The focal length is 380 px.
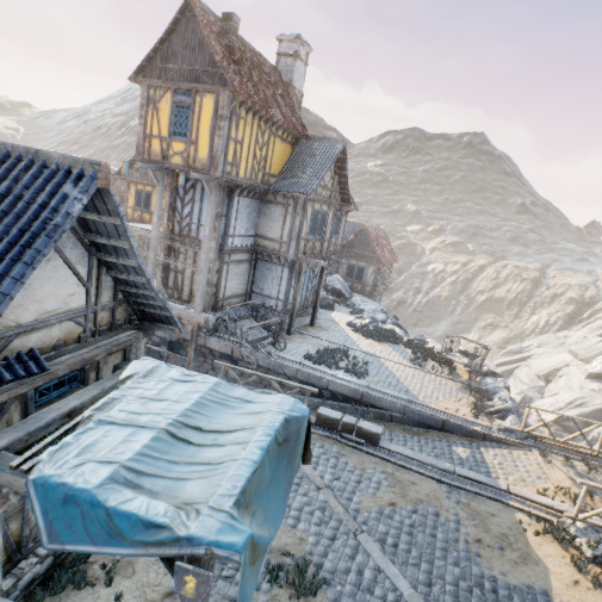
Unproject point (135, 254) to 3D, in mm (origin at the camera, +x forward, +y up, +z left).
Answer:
(6262, 739, 2596)

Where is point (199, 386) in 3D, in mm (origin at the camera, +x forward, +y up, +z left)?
(6698, -1469, 1707)

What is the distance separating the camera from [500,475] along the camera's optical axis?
1128 centimetres

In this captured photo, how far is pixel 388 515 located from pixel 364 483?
42.4 inches

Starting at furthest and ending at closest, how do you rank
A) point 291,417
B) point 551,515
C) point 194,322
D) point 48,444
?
point 194,322
point 551,515
point 291,417
point 48,444

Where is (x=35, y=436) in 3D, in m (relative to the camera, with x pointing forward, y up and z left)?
(5.14, -1.73, 3.36)

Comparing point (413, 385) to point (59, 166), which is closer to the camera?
point (59, 166)

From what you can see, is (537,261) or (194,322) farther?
(537,261)

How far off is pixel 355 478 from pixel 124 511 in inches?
276

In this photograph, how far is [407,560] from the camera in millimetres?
7620

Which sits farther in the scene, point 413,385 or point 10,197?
point 413,385

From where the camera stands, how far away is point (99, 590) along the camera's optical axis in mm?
6315

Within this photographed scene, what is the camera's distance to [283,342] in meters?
17.0

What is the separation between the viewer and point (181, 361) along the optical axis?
1797 cm

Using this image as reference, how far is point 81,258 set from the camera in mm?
6287

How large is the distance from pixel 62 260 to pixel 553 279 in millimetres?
70973

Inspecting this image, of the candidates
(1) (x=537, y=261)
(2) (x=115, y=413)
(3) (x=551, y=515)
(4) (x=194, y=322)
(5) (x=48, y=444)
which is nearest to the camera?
(5) (x=48, y=444)

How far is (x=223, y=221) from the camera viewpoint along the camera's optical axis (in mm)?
17103

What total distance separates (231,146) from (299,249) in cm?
585

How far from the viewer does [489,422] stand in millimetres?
14041

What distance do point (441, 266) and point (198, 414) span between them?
6730 cm

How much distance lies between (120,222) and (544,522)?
11495mm

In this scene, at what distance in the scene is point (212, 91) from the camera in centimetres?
1421
